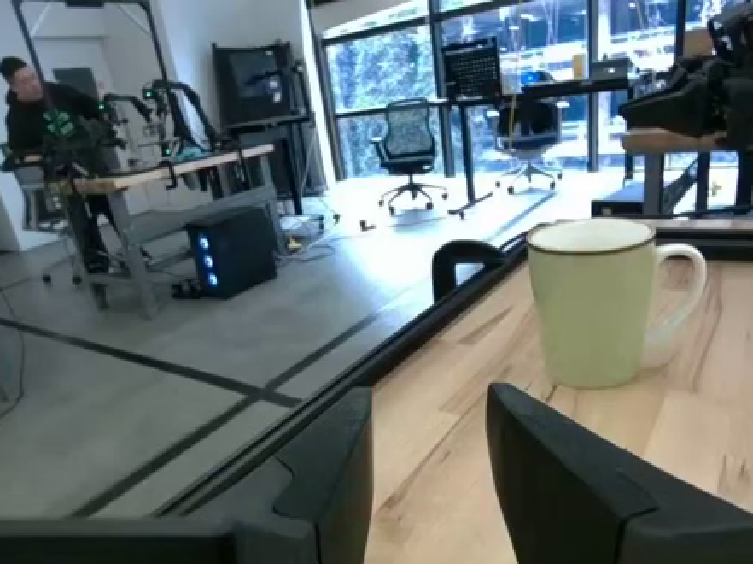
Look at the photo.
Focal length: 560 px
- If the gripper pulled the mug at (596, 257) sideways toward itself, which way would the mug at (596, 257) slide, right or left, from the camera's view?
- Left
- Suppose the photo fades out column by column, beginning on the right. Is the handle at (661, 334) gone before the middle of the picture?
- Yes
- Turn this picture through a half turn: is the handle at (661, 334) then on the right or left of it?
- Left
